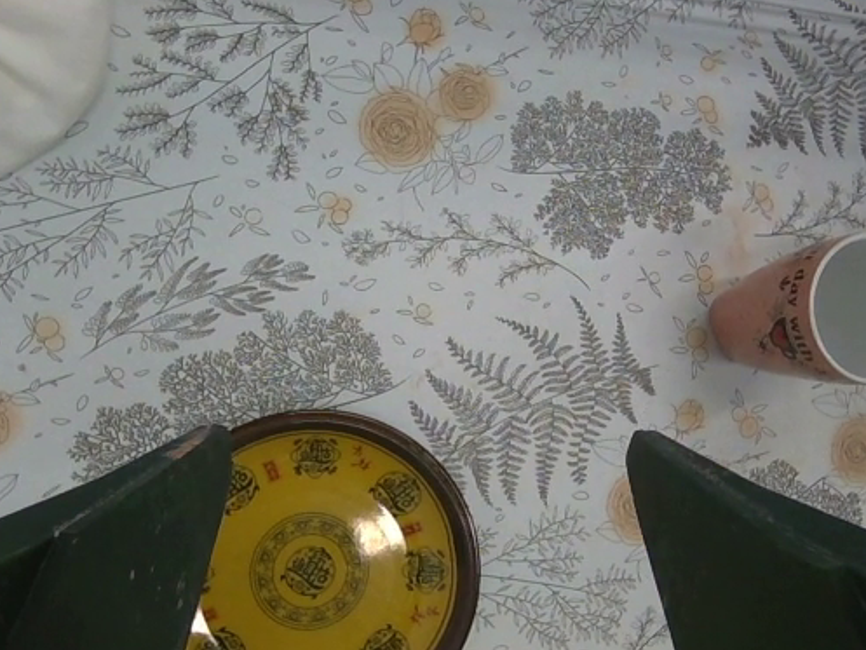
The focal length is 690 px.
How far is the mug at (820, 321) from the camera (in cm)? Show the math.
Physical span ≈ 6.1 cm
Opposite edges: (820, 243), (820, 379)
Apparent span = 379 - 243 = 136 px
Depth = focal length * physical span / apparent span = 690 * 6.1 / 136 = 30.9 cm
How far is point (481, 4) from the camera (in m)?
0.357
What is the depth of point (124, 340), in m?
0.316
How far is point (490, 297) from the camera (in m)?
0.356
